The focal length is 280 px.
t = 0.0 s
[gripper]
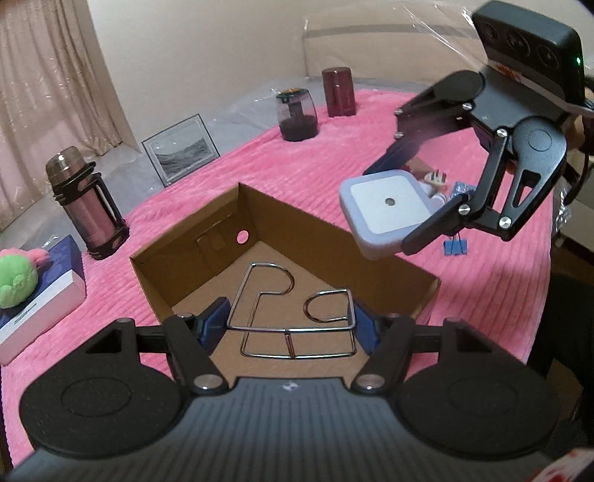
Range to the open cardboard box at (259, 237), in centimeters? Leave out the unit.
50.0
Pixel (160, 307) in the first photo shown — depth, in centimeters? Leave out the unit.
32.6
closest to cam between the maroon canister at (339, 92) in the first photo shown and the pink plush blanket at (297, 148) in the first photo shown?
pink plush blanket
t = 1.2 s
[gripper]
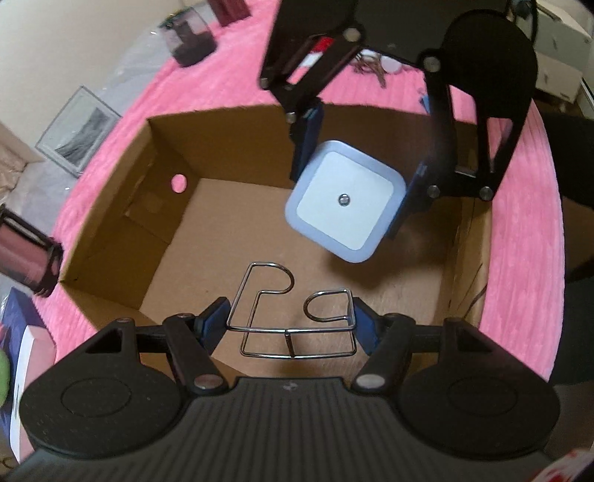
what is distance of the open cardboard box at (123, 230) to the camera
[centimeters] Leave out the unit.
27.0
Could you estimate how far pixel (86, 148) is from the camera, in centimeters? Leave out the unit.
56.0
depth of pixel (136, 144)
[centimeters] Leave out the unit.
26.0
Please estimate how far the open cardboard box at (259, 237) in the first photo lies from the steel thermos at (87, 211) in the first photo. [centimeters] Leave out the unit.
43.3
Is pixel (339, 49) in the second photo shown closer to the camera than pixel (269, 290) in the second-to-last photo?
Yes.
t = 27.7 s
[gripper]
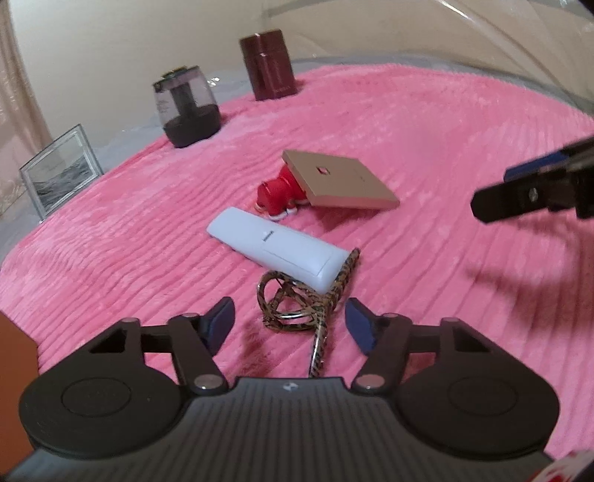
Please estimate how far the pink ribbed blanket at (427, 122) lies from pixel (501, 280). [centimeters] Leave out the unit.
29.3
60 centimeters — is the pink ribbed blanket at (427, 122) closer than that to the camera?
Yes.
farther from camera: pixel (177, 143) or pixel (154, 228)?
pixel (177, 143)
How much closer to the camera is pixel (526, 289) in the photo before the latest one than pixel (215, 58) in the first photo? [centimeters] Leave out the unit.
106.3
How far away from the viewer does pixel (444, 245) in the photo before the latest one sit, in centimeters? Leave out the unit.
23.7
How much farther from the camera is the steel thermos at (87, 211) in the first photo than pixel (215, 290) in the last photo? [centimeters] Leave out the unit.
31.9
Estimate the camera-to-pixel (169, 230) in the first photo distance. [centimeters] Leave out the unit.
37.8
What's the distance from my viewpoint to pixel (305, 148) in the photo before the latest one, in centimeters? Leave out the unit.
16.8
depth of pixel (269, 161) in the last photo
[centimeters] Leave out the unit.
34.4
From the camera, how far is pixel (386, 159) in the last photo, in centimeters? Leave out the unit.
29.8
